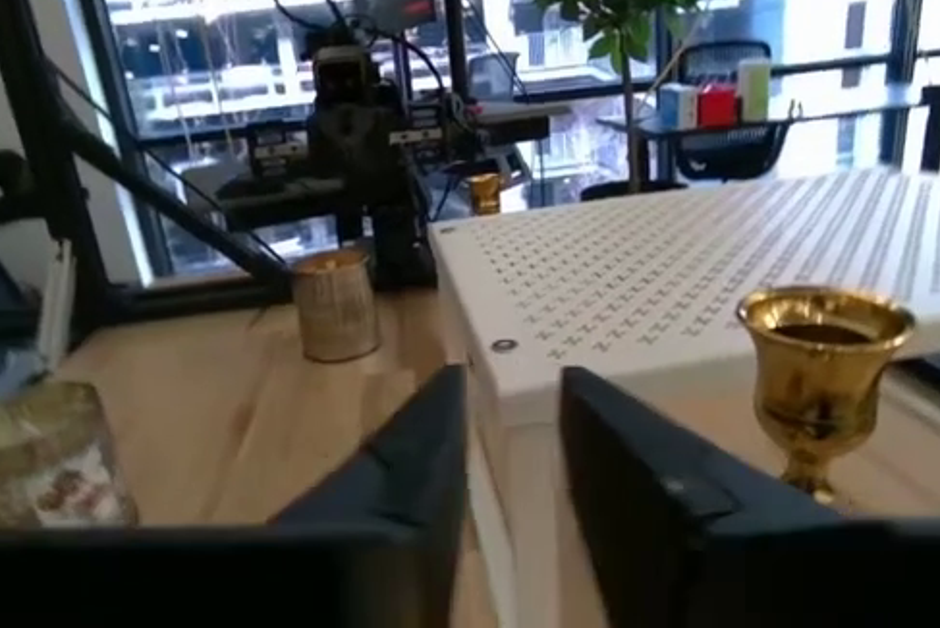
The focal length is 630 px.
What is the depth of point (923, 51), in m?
3.968
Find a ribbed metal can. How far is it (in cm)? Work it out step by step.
Position in the image: (332, 292)
Edge pixels: (298, 312), (372, 300)
Size in the image = √((372 − 298)² + (312 − 300)²) = 75 px
Actual size ≈ 6.9 cm
Distance = focal length × actual size / size in the image = 630 × 6.9 / 75 = 58.0 cm
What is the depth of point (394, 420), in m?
0.083
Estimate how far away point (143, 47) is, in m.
3.334
